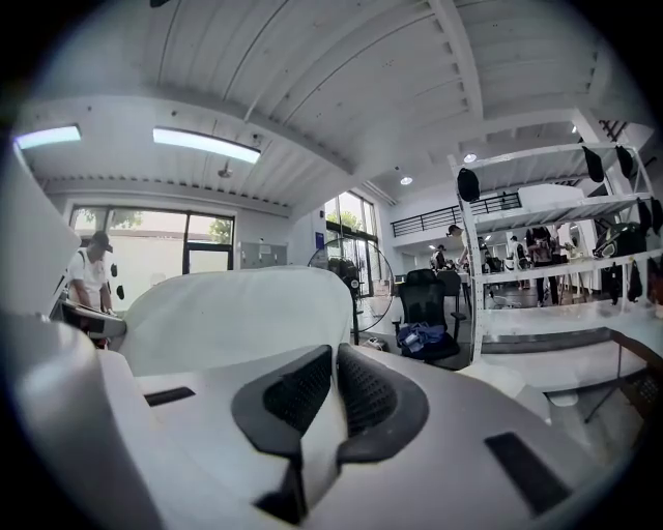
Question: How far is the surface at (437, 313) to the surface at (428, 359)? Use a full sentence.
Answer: A straight line from the surface at (437, 313) to the surface at (428, 359) would be 63 cm long.

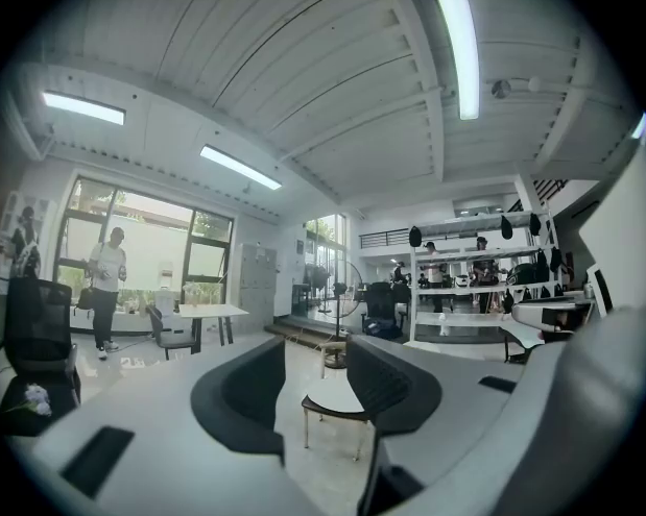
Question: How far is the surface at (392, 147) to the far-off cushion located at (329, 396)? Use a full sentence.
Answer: A straight line from the surface at (392, 147) to the far-off cushion located at (329, 396) would be 298 cm long.

